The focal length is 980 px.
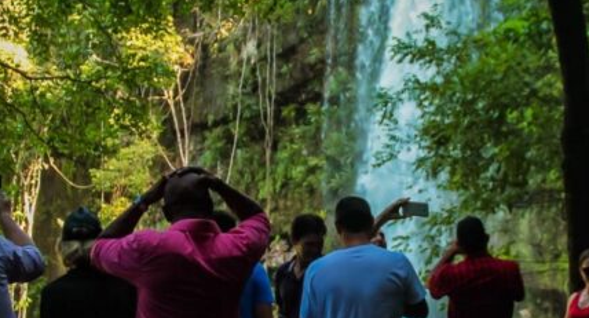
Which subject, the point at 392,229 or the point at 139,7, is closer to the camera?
the point at 139,7

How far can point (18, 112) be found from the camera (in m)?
10.8

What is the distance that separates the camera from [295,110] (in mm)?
28174

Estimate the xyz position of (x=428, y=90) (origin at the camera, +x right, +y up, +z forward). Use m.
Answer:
(1.68, 0.86, 12.23)

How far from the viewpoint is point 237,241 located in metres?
3.84

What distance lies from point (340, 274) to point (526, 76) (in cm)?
796

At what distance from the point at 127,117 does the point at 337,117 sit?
14337mm

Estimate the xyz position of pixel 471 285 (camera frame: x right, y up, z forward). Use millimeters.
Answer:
(1001, -717, 5481)

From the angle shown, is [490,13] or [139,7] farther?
[490,13]

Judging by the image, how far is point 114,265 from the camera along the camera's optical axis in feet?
12.7

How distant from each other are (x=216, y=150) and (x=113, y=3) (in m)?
18.1

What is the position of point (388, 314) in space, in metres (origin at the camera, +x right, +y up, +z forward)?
(0.44, -0.72, 4.52)

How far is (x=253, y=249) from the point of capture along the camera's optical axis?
12.6 ft

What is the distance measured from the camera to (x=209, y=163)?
95.1ft

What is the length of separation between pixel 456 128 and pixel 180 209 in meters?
8.39

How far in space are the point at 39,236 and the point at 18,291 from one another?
528 centimetres

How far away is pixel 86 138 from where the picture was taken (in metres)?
11.6

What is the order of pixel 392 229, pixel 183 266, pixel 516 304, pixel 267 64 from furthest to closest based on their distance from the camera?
pixel 267 64 → pixel 392 229 → pixel 516 304 → pixel 183 266

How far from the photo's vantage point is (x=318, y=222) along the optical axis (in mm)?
5532

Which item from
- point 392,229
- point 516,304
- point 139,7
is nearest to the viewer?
point 139,7

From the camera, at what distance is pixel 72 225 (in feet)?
14.8

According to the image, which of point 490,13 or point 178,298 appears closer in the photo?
point 178,298

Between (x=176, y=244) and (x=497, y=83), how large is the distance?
8509 mm
